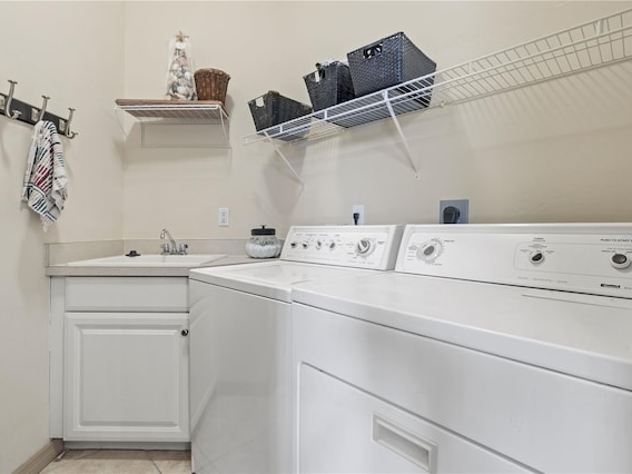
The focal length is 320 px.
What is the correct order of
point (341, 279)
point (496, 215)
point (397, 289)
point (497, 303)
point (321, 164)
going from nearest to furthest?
1. point (497, 303)
2. point (397, 289)
3. point (341, 279)
4. point (496, 215)
5. point (321, 164)

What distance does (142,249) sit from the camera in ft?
6.87

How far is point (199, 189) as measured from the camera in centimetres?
210

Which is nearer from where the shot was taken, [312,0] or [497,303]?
[497,303]

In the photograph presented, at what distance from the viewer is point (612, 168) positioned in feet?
3.39

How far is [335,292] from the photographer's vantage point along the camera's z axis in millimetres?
824

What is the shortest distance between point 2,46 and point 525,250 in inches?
78.9

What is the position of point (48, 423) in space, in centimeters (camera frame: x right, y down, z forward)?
(-125, 87, 147)

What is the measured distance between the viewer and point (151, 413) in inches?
58.8

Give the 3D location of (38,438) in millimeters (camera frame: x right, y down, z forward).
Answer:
(-1243, 903, 1413)

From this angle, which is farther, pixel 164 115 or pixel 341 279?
pixel 164 115

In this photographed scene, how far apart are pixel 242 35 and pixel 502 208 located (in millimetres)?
1895

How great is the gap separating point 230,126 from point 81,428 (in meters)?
1.82

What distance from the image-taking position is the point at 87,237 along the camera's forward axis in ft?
5.71

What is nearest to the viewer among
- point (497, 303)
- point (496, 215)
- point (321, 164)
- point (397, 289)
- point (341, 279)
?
point (497, 303)

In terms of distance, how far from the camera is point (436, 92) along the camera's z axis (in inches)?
54.6

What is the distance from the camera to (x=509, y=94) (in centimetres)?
122

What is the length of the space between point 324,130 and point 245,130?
1.93ft

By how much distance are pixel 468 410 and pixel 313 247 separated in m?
1.07

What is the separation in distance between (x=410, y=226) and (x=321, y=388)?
727mm

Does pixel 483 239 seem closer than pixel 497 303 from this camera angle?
No

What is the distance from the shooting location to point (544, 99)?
1.15 metres

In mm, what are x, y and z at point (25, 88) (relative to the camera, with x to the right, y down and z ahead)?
(-1238, -632, 1341)
